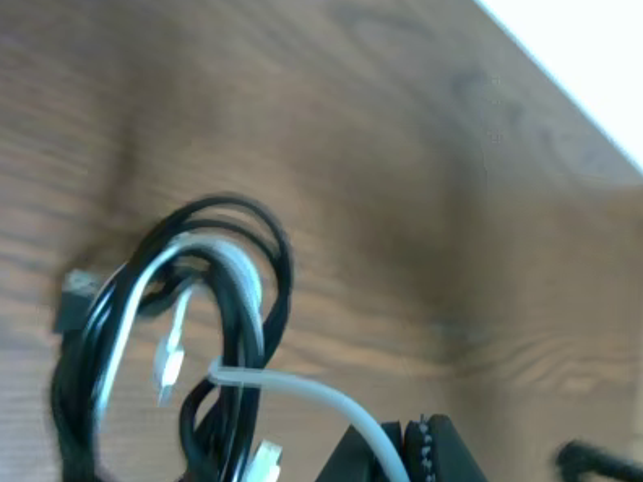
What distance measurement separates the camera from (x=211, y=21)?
0.31m

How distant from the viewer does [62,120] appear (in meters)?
0.27

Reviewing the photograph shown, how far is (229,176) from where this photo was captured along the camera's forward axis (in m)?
0.32

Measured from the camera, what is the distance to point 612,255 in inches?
27.29

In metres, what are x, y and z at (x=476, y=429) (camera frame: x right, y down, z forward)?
(0.148, 0.180, 0.481)

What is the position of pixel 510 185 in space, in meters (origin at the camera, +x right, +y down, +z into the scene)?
(0.192, -0.057, 0.517)

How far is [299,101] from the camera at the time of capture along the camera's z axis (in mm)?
352

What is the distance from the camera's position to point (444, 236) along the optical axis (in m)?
0.45

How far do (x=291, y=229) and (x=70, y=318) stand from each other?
13.5 cm

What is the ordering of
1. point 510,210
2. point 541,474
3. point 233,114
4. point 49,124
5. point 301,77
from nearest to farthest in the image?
point 49,124, point 233,114, point 301,77, point 510,210, point 541,474

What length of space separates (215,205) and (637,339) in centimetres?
73.5

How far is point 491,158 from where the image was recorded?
1.623 ft

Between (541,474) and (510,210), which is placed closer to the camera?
(510,210)

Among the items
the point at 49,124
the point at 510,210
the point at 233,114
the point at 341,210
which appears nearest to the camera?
the point at 49,124

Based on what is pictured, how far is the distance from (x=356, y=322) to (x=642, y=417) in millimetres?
629

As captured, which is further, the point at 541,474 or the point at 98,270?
the point at 541,474

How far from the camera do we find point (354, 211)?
15.11 inches

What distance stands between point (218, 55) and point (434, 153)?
0.20 m

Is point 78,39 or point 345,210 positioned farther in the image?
point 345,210

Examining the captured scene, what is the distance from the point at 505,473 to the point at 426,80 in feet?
1.30

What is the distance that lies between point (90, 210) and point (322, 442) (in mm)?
210

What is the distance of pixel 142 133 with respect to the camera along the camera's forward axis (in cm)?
29.0

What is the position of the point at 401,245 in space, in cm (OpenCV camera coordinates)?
(6.5, 0.4, 41.6)
